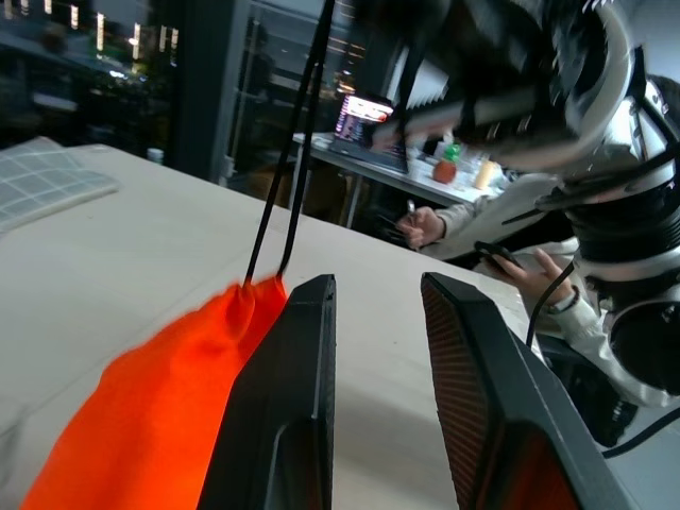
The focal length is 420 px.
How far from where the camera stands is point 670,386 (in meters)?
0.245

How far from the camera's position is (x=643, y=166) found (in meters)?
0.209

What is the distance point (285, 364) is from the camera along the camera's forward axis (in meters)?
0.065

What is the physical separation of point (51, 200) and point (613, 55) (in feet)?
1.726

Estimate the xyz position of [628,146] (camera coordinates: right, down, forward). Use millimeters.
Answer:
(141, -54, 202)

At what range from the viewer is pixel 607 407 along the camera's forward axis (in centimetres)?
89.1

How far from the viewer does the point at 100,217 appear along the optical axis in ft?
1.618

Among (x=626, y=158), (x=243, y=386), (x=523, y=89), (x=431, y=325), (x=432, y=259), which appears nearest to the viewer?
(x=243, y=386)

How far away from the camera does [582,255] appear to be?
259 mm

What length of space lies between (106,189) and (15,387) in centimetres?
34.9

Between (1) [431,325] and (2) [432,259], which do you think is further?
(2) [432,259]

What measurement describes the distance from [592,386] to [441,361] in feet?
3.203

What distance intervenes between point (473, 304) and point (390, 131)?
0.282ft

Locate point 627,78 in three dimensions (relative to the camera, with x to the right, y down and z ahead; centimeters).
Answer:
(10.8, -6.7, 15.4)

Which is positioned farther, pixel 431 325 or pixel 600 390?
pixel 600 390

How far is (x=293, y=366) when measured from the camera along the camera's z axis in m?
0.065

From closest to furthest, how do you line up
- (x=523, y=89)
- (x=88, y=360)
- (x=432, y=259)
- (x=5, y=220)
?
(x=523, y=89)
(x=88, y=360)
(x=5, y=220)
(x=432, y=259)

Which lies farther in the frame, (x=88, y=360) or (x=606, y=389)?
(x=606, y=389)

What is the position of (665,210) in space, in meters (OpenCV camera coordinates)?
(0.174, -0.025, 0.221)

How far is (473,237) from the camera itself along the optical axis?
105.3cm

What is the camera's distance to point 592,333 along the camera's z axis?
83.0cm

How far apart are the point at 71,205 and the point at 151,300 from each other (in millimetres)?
210
